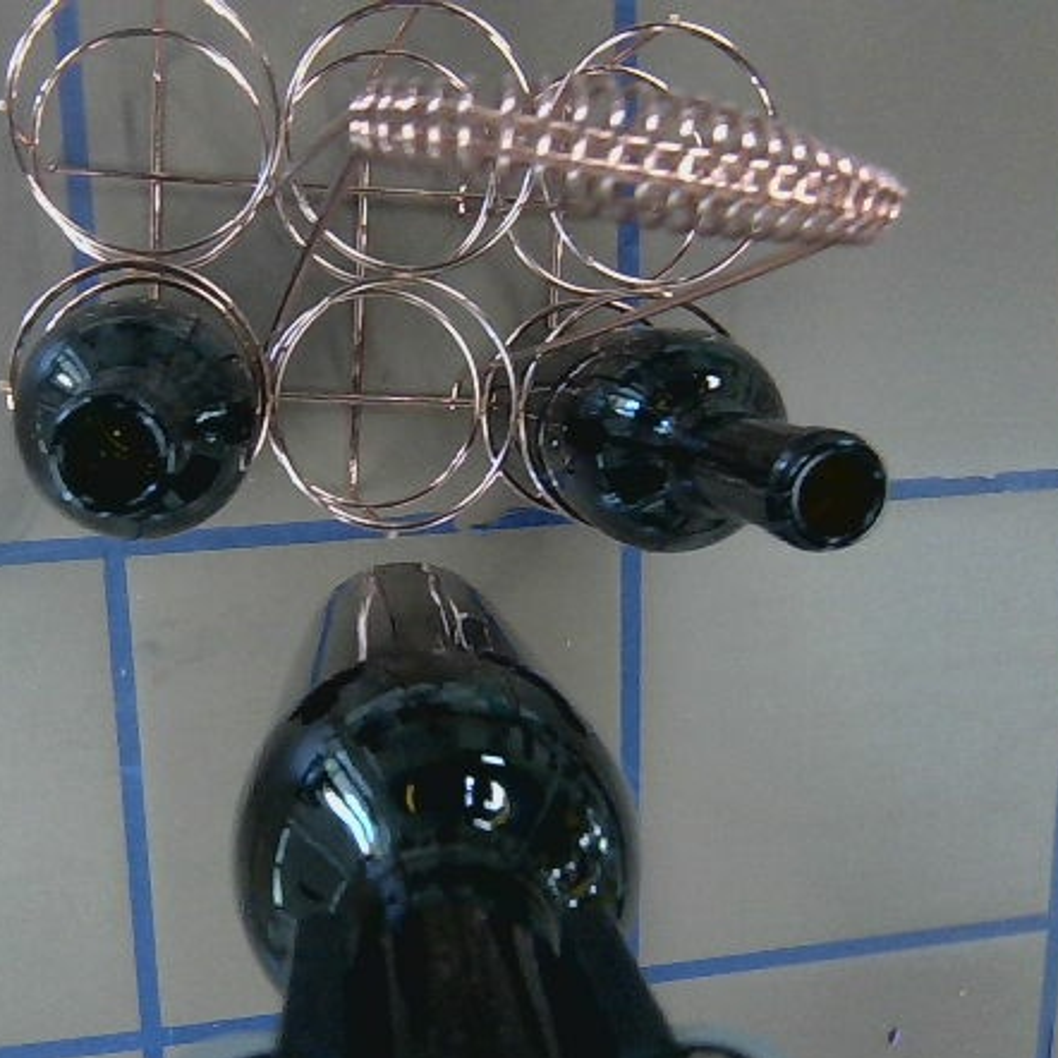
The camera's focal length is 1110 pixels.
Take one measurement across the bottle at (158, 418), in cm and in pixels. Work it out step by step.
Physical size ≈ 7.2 cm
Endpoints: (15, 418), (257, 418)
Size in the image = 257 − 15 = 242 px
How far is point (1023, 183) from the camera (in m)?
0.515
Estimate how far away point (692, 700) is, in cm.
53.8
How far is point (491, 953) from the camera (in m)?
0.138
